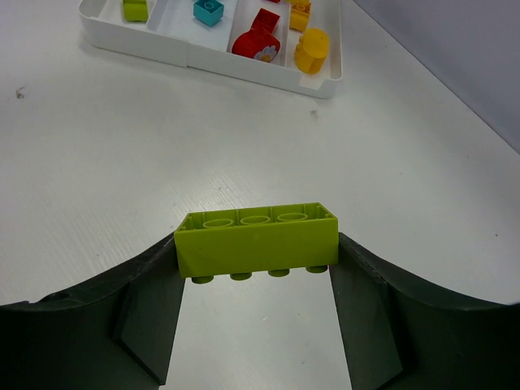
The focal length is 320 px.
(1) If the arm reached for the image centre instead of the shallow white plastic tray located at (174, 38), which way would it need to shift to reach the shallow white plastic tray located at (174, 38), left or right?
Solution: Left
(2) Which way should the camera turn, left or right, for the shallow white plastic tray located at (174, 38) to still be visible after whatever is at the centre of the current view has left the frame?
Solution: Left
